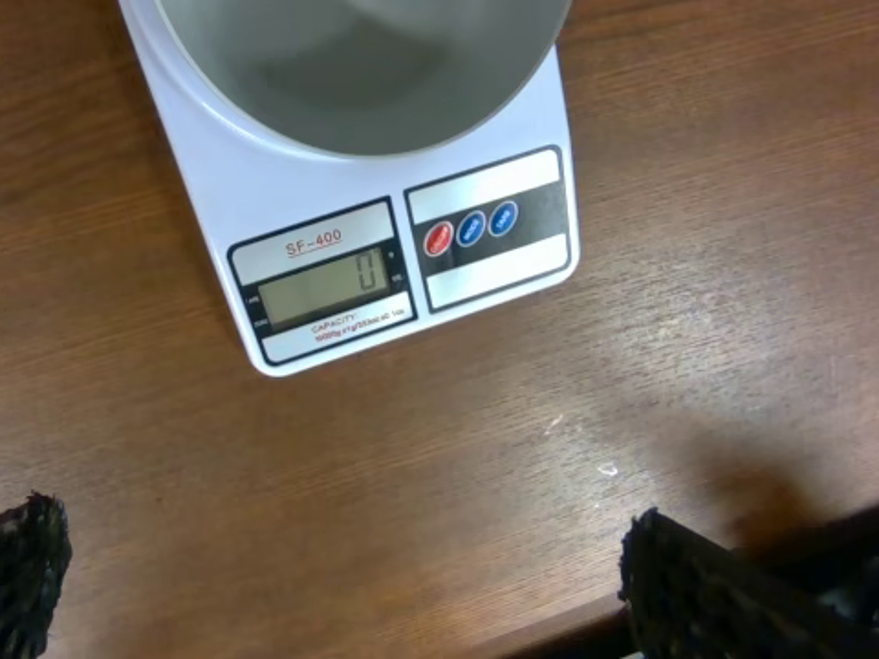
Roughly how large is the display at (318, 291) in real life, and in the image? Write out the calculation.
True span: about 5.0 cm
Edges: (266, 309), (383, 270)
Span in the image = sqrt((383 - 266)^2 + (309 - 270)^2) = 123 px
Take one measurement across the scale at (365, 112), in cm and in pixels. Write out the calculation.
True span: about 15.6 cm
Edges: (188, 188), (572, 171)
Span in the image = sqrt((572 - 188)^2 + (188 - 171)^2) = 384 px
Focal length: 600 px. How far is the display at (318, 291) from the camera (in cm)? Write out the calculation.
Depth = focal length * true span / span in the image = 600 * 5.0 / 123 = 24.4 cm
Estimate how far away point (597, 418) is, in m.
0.310
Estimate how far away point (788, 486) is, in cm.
34.9
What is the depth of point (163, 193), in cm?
24.1
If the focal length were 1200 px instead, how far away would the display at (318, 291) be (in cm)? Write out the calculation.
Depth = focal length * true span / span in the image = 1200 * 5.0 / 123 = 48.8 cm
